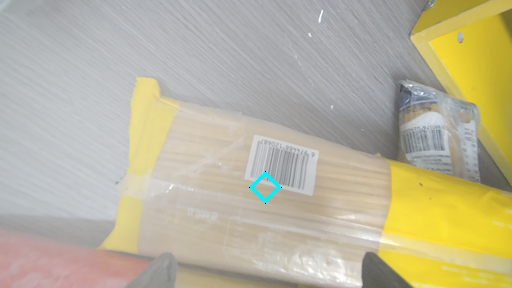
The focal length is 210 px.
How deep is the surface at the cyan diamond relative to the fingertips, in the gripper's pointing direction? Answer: 30 millimetres
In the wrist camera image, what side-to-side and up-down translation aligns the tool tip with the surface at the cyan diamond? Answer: right 1 millimetre; up 19 millimetres
